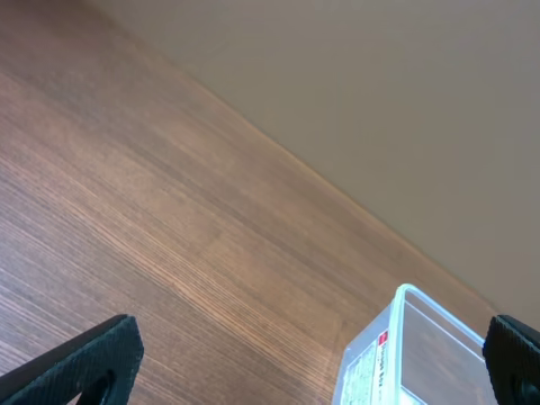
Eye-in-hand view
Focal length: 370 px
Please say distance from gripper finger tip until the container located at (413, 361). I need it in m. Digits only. 0.306
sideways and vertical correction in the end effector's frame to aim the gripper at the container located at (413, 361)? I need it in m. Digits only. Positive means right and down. (0.097, 0.225)
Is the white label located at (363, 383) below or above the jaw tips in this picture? below
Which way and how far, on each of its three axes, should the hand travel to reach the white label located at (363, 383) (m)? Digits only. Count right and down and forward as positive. (0.037, 0.170, 0.116)
